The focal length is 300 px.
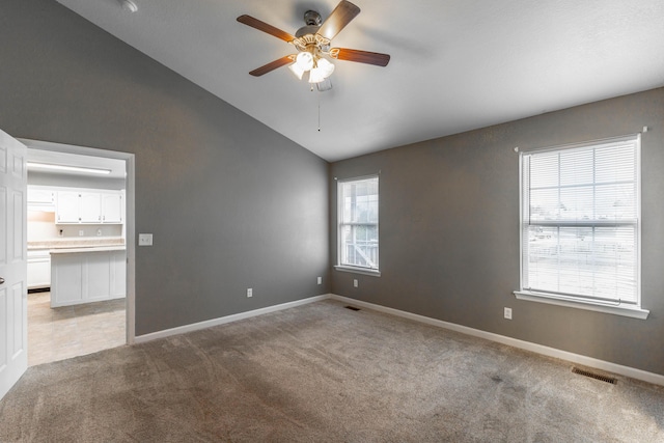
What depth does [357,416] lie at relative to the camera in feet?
7.01

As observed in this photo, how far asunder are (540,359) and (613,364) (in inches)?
22.2

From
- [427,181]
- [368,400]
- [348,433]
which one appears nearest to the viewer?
[348,433]

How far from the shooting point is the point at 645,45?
221 cm

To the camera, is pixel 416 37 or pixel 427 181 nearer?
pixel 416 37

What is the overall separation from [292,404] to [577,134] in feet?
11.7

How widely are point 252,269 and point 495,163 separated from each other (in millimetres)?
3458

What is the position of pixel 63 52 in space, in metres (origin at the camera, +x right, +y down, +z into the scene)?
(-2.66, -1.68, 3.01)

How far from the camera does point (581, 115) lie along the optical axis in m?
2.96

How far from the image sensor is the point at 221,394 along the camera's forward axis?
2406 millimetres

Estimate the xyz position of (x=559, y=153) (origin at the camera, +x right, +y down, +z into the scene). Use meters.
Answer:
(2.34, -0.70, 3.12)

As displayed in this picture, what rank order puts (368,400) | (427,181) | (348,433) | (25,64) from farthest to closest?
(427,181) → (25,64) → (368,400) → (348,433)

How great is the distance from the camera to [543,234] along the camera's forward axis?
323 cm

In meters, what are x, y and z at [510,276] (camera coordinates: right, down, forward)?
(2.00, 0.61, 3.39)

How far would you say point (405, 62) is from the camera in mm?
2848

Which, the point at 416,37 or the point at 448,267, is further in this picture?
the point at 448,267

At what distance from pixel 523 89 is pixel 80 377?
4816 millimetres

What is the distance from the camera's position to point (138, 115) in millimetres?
3449

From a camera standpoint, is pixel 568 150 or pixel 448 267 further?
pixel 448 267

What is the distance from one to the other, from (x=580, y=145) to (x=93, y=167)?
727 cm

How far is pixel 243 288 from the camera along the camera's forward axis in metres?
4.31

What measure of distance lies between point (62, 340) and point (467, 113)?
5.31 m

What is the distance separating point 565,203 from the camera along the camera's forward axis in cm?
309
